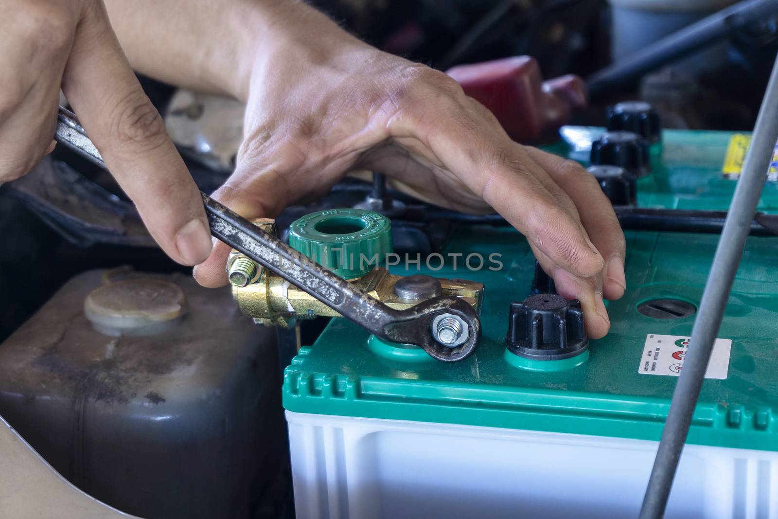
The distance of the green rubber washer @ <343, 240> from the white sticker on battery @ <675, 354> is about 9.9 centimeters.
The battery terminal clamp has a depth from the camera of 34.3 centimeters.
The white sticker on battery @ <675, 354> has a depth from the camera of 33.4 centimeters.
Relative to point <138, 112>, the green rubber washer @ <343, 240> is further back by 5.0 centimeters.
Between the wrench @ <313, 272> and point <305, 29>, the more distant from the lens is point <305, 29>.
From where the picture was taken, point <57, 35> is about 27.6 centimeters away.
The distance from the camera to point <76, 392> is 37.2 centimeters.
